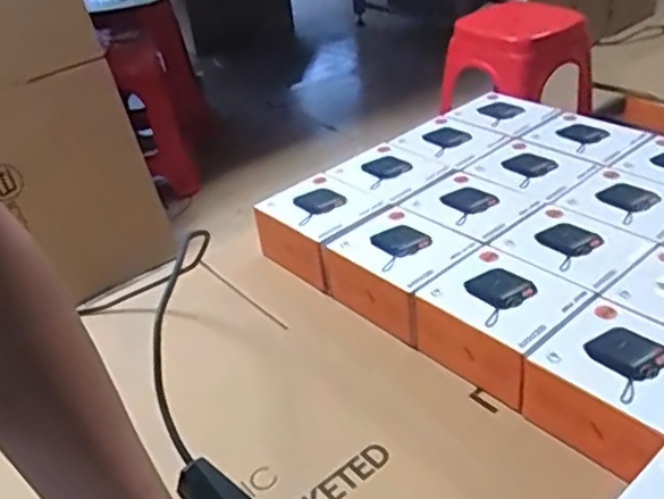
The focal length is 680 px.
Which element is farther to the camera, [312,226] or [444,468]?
[312,226]

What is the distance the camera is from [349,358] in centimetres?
60.8

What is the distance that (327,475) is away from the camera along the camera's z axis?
51.1 centimetres

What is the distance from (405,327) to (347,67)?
217.8cm

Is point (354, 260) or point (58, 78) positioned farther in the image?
point (58, 78)

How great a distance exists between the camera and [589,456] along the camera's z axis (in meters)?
0.50

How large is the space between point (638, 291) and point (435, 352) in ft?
0.57

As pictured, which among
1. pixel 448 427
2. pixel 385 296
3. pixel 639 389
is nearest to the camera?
pixel 639 389

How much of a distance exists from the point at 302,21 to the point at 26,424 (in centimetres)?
267.7

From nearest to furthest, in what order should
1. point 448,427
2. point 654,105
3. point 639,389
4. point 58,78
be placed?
point 639,389
point 448,427
point 58,78
point 654,105

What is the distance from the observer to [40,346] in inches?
12.95

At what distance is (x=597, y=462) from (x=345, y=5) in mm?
2572

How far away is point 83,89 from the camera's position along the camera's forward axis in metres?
1.41

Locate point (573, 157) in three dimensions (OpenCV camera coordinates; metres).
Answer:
(0.262, -0.100, 0.738)

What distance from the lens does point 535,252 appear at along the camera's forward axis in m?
0.61

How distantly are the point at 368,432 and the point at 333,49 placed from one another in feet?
7.70

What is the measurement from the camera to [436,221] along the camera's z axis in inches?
26.20

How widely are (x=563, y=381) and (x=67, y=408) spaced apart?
0.33m

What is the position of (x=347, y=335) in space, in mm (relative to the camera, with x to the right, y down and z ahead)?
(15, 81, 635)

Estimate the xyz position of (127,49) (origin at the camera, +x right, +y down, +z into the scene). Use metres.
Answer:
(-0.538, -0.526, 1.783)

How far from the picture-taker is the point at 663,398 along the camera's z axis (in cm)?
46.1

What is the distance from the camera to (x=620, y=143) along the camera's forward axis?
75.0cm

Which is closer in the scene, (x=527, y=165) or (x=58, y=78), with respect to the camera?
(x=527, y=165)
